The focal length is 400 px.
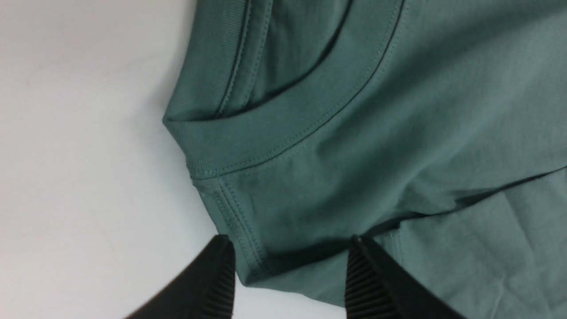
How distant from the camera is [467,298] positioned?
0.230 meters

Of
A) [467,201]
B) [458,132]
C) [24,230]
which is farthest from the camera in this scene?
[467,201]

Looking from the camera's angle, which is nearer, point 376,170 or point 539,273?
point 376,170

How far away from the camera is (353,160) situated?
0.194 m

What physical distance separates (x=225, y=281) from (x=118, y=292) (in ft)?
0.371

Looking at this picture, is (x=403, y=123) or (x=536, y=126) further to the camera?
(x=536, y=126)

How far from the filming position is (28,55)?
6.01 inches

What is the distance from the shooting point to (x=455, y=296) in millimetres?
227

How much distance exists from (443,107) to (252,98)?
9.1 centimetres

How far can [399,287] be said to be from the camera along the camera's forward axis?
3.40 inches

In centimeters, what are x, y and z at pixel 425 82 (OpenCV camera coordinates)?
(6.5, -3.9, 18.8)

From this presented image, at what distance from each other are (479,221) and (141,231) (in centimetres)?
17.7

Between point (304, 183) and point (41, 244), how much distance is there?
0.118 meters

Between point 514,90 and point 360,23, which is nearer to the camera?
point 360,23

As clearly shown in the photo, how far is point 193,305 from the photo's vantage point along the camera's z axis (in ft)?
0.256

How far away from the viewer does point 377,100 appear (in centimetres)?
18.9

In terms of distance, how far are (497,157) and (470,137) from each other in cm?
2.4

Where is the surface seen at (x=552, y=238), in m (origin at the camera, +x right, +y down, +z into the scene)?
(0.157, 0.043, 0.236)

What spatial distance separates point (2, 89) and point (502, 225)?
0.817ft

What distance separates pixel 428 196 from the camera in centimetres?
21.3

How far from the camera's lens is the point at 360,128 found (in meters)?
0.190

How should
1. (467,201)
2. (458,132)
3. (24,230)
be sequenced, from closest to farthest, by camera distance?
(24,230) < (458,132) < (467,201)

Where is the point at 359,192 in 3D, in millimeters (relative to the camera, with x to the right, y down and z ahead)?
(36, 14, 197)
